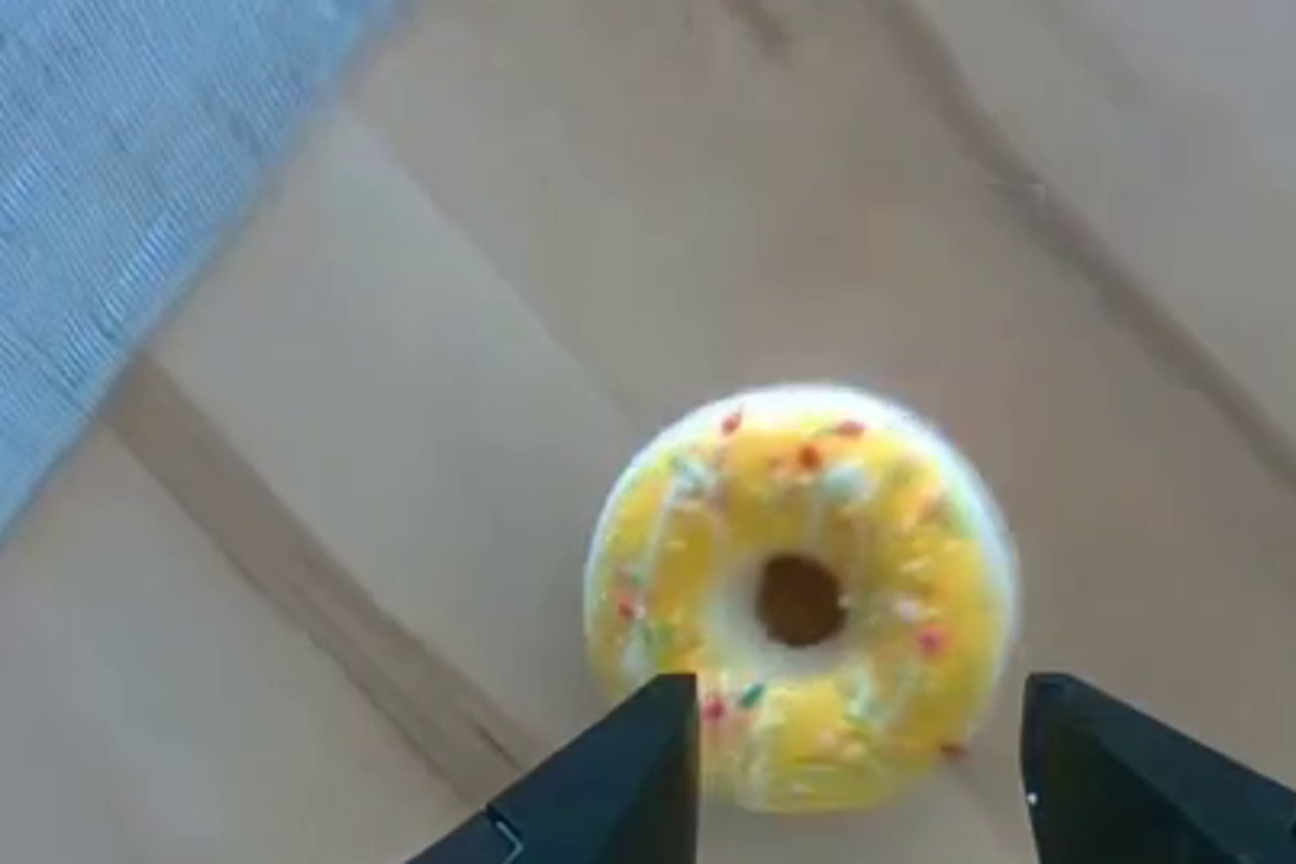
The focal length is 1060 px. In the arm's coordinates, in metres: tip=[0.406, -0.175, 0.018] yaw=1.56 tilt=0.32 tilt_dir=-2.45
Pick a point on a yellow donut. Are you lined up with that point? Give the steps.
Yellow donut: at (801, 598)
Spot straight below the gripper: (896, 709)
Gap right in the picture ≈ -0.012 m
Gap up in the picture ≈ 0.012 m
Picture right, in the arm's axes = (cos(yaw), sin(yaw)) = (cos(1.56), sin(1.56)) = (0.011, 1.000)
Picture up, in the arm's axes = (-sin(yaw), cos(yaw)) = (-1.000, 0.011)
Move = gap right × picture right + gap up × picture up = -0.012 × (0.011, 1.000) + 0.012 × (-1.000, 0.011) = (-0.012, -0.012) m
Target = tip + move = (0.406, -0.175) + (-0.012, -0.012) = (0.394, -0.187) m
Distance to move = √((-0.012)² + (-0.012)²) = 0.017 m
Lined up (within 0.02 m)? 0.017 < 0.02, so yes
